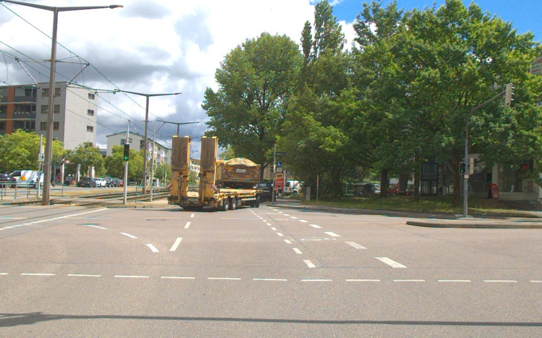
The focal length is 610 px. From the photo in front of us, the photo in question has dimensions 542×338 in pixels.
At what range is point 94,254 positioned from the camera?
1135 centimetres

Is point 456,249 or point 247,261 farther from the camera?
point 456,249

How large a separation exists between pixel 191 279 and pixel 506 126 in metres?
27.2

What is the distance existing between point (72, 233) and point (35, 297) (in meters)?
9.02

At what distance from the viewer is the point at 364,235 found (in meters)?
16.9

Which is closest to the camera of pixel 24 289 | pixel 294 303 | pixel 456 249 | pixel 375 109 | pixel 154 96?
pixel 294 303

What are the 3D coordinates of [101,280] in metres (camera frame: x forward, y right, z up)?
(8.77, -2.47, -1.54)

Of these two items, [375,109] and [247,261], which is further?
[375,109]

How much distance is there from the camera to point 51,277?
888 cm

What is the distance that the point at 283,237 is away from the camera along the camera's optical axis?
15.9 metres

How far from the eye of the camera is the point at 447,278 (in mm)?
9132

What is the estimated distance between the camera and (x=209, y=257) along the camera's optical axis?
1130 cm

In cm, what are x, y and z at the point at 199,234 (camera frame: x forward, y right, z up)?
(1612, -190, -167)

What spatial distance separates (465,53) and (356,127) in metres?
11.2

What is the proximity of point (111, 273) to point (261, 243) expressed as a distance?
17.2 ft

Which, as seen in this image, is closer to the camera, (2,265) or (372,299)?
(372,299)

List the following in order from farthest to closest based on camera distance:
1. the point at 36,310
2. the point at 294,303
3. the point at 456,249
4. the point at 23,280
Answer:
the point at 456,249 > the point at 23,280 > the point at 294,303 > the point at 36,310

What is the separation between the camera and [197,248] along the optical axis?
12775 mm

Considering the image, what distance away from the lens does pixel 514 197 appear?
145 feet

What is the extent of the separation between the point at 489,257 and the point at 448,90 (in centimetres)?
2708

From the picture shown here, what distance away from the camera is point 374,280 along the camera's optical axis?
905 cm

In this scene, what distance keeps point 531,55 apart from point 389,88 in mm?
8282

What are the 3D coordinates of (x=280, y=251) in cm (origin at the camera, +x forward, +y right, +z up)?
(1260, 19, -164)
